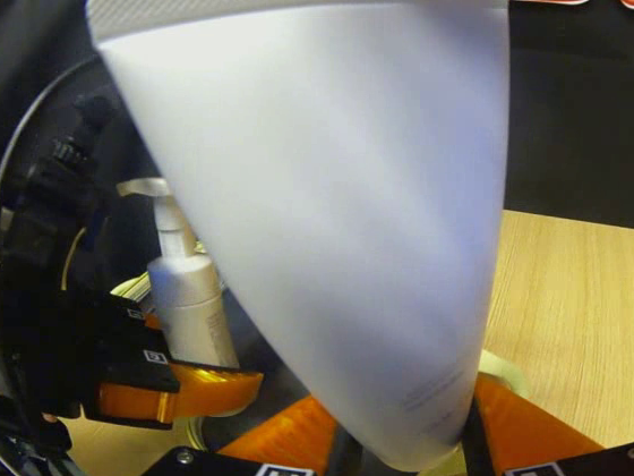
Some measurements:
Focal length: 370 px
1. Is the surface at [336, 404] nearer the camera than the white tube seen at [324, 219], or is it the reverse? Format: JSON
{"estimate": "white tube seen at [324, 219]"}
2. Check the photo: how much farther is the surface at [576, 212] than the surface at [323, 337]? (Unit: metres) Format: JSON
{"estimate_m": 0.413}
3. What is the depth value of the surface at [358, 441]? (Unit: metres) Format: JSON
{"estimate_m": 0.098}
